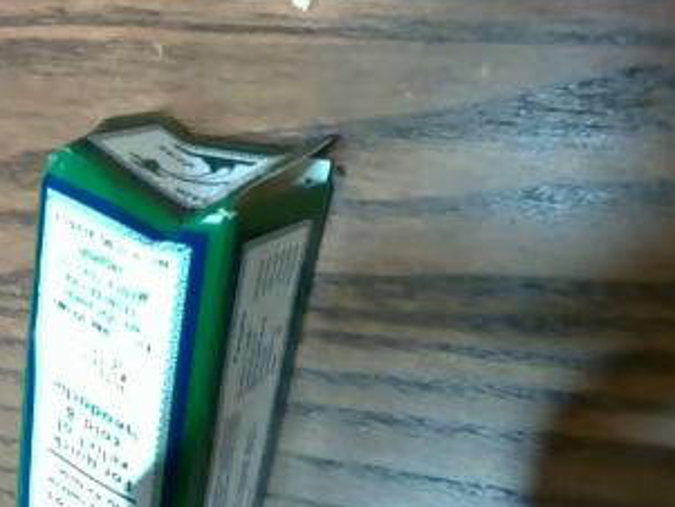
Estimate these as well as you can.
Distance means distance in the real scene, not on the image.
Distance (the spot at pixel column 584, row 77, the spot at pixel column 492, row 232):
2.2 centimetres
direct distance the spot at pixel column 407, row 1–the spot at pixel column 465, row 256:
3.4 centimetres
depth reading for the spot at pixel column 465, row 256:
10.0 centimetres
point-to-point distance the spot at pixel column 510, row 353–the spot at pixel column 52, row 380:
6.3 centimetres
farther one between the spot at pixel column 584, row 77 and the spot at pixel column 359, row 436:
the spot at pixel column 359, row 436
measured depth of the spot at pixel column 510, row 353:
10.0 centimetres
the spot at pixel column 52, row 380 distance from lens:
9.8 centimetres
